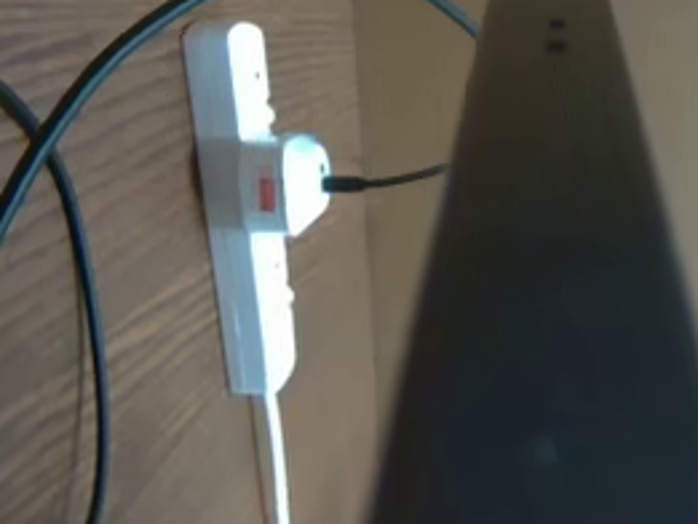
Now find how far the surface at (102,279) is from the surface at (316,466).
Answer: 0.351 m
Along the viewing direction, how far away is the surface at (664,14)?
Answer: 0.808 m
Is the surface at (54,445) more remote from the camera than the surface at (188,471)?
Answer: no
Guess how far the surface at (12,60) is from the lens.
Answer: 0.340 m
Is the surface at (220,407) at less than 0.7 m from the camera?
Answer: yes
